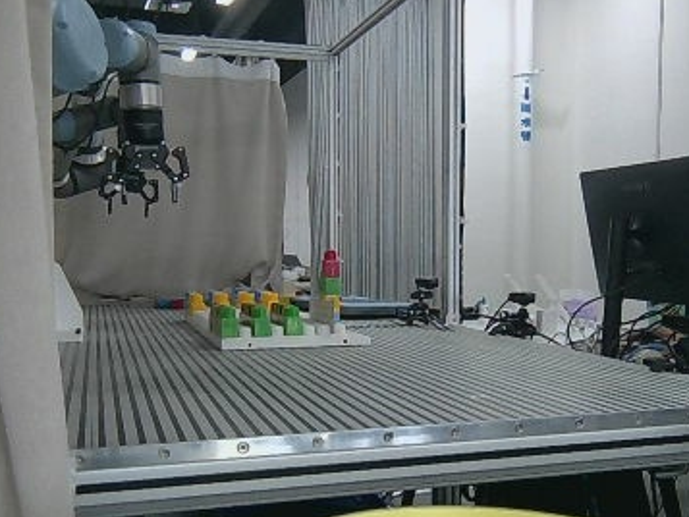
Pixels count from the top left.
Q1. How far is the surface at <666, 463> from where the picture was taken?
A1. Its depth is about 42.5 in.

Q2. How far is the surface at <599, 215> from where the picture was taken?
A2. Its depth is about 86.3 in.

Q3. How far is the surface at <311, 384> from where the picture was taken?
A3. Its depth is about 52.0 in.

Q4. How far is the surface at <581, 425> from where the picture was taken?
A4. Its depth is about 41.3 in.

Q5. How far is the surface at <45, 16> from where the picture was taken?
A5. Its depth is about 35.8 in.

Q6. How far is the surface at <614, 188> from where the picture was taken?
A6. Its depth is about 83.0 in.

